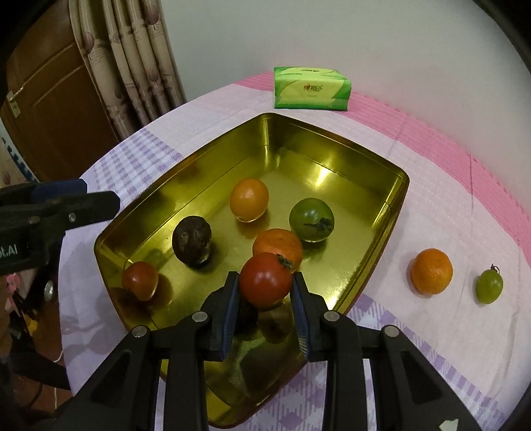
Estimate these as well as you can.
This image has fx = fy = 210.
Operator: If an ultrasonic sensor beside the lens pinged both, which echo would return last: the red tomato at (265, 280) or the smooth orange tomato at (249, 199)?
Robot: the smooth orange tomato
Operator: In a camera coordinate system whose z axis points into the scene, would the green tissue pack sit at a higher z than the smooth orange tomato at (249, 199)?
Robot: yes
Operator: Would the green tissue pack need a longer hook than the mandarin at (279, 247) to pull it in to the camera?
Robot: yes
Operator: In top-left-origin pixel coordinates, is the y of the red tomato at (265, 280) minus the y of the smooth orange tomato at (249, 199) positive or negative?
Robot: positive
